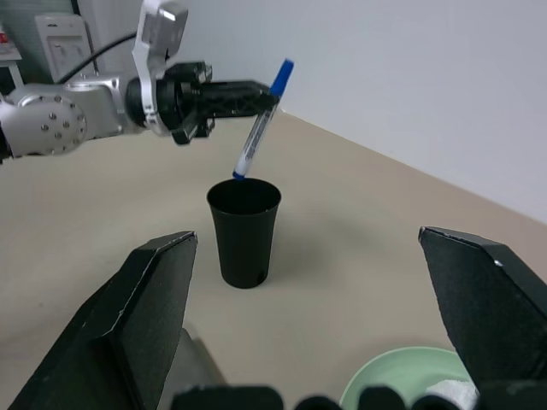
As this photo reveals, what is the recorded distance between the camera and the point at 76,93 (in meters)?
0.292

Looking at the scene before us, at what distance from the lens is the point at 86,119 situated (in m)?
0.304

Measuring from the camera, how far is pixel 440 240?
0.093 metres

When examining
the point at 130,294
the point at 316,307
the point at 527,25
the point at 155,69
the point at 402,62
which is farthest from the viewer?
the point at 402,62

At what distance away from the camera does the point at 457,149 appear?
2.032ft

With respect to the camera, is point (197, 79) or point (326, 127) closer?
point (197, 79)

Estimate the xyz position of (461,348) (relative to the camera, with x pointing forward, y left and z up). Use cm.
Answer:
(8.1, -4.7, -3.5)

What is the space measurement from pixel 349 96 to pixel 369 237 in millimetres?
416

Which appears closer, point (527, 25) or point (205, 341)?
point (205, 341)

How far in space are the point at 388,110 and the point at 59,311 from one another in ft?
2.182

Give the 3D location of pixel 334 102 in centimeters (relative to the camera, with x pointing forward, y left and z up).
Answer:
(81.6, -16.2, 25.3)

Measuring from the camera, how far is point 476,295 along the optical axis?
76 millimetres

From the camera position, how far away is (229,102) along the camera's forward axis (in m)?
0.316

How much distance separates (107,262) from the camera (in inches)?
16.48

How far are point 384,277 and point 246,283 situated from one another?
16.9 cm

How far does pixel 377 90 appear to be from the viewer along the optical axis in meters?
0.707

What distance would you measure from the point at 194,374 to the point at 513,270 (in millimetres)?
280

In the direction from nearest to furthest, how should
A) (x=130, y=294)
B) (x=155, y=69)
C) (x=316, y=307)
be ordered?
1. (x=130, y=294)
2. (x=155, y=69)
3. (x=316, y=307)

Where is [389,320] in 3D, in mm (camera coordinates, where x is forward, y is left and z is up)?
(356, -129, -122)

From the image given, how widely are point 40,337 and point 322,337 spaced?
278 mm

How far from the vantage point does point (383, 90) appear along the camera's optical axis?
2.275 feet

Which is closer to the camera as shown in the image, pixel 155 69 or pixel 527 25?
pixel 155 69

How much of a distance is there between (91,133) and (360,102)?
1.962 ft
